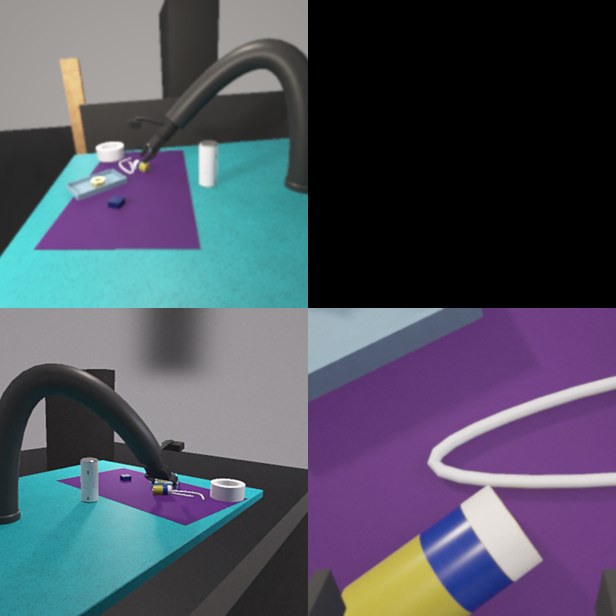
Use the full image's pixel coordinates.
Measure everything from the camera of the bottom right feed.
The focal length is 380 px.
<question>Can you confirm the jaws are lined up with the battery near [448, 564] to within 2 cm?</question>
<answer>yes</answer>
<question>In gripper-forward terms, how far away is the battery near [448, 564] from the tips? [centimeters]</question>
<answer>About 0.9 cm, forward only.</answer>
